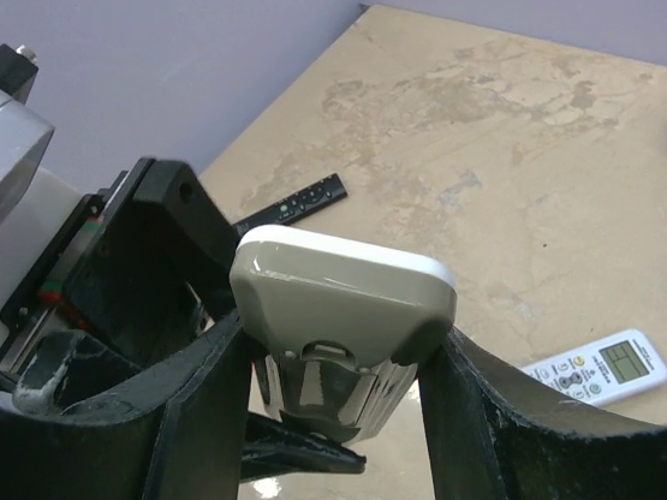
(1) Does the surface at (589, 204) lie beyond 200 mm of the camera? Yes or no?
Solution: Yes
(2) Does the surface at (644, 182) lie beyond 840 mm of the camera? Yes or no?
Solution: No
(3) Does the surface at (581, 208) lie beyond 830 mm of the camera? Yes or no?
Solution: No
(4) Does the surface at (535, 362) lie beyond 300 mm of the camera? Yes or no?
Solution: Yes
